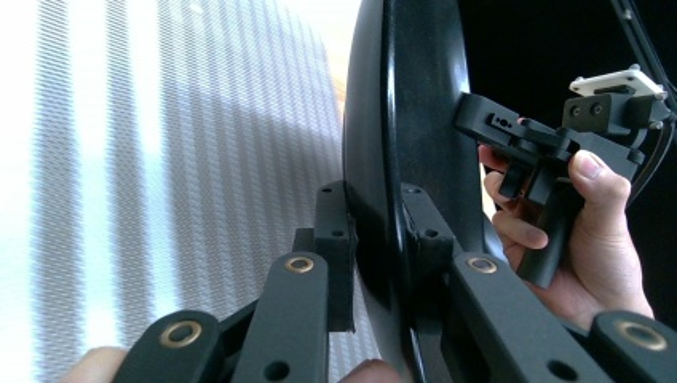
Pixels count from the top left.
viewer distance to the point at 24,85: 12.0 cm
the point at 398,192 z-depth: 8.1 cm
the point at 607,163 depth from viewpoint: 22.8 cm
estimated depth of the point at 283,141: 22.1 cm
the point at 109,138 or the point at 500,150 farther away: the point at 500,150
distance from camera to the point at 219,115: 18.5 cm
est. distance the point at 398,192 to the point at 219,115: 13.6 cm
